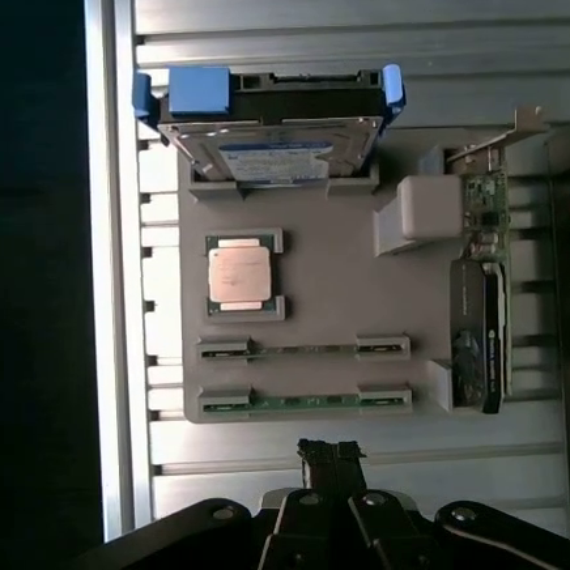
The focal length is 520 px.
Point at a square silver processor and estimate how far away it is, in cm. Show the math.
Position in the image: (238, 268)
Opposite edges: (239, 245), (239, 310)
Size in pixels = 310 − 245 = 65 px
Real size ≈ 4.5 cm
Distance from the camera = focal length × real size / size in pixels = 520 × 4.5 / 65 = 36.0 cm
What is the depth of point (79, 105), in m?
1.23
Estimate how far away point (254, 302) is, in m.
0.36
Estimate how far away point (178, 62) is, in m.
0.39
